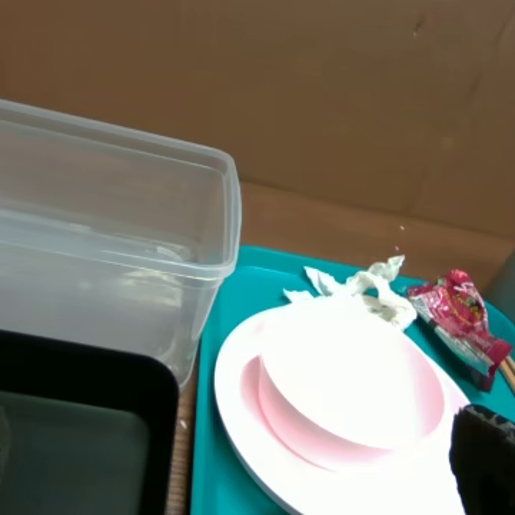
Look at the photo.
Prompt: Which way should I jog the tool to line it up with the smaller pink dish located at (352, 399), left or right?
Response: Right, as far as I can tell.

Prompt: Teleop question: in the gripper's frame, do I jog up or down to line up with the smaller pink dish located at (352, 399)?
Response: It's down.

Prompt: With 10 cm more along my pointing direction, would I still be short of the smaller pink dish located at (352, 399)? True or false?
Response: True.

